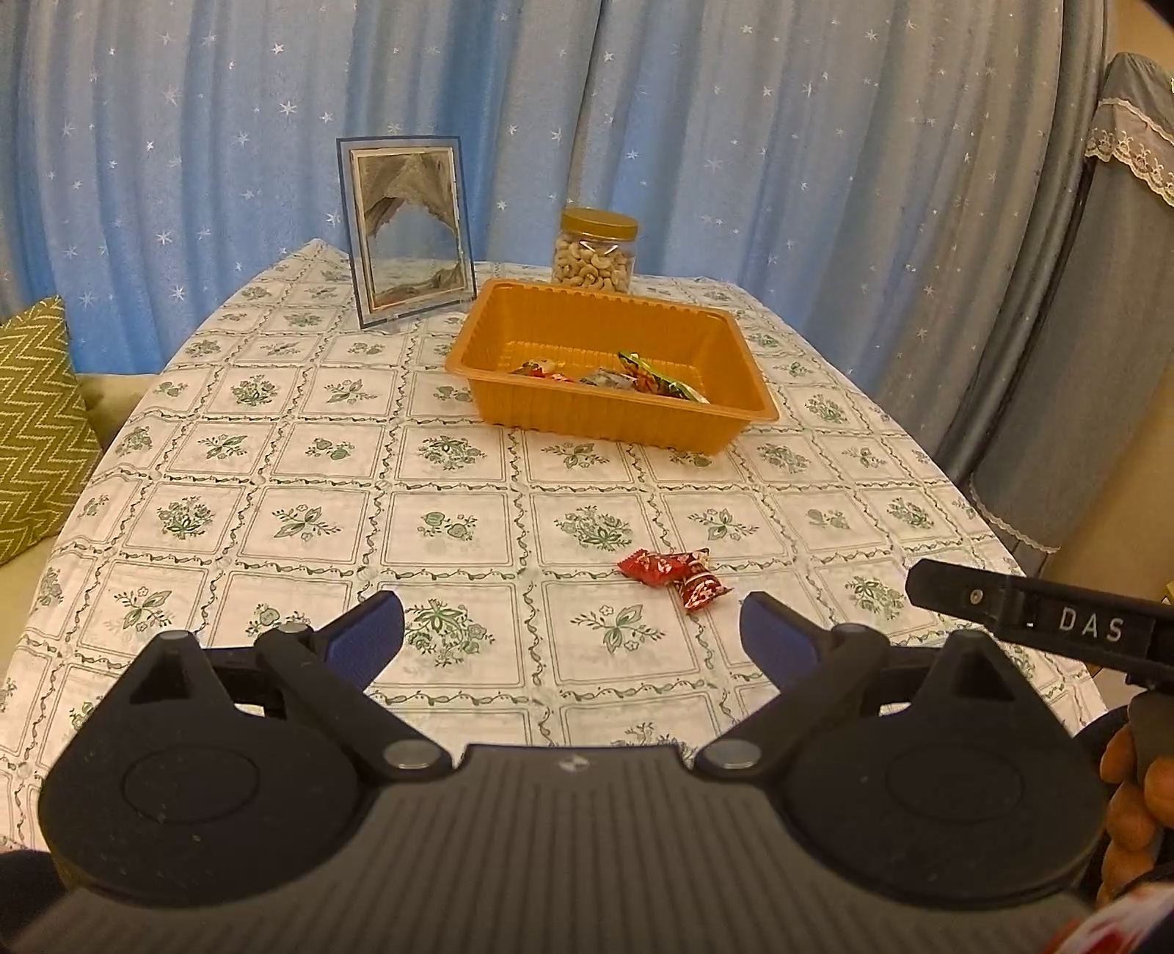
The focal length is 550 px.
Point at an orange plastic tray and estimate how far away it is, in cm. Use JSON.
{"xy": [515, 323], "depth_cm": 58.4}
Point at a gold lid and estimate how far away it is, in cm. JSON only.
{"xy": [596, 223], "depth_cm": 59.1}
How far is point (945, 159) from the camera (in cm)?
87.2
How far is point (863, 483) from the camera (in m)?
0.473
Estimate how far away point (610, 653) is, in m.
0.302
